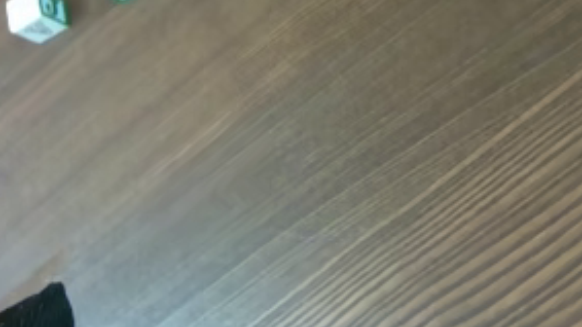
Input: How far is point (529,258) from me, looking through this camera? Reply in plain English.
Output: About 14.1 inches from the camera.
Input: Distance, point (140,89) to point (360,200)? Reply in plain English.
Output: ~7.8 inches
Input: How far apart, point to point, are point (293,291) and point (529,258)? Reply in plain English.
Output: They're about 5.7 inches apart.
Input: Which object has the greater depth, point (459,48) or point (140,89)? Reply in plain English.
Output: My answer is point (140,89).
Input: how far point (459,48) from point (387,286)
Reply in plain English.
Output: approx 5.9 inches
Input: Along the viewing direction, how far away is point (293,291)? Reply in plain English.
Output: I'd estimate 16.6 inches.
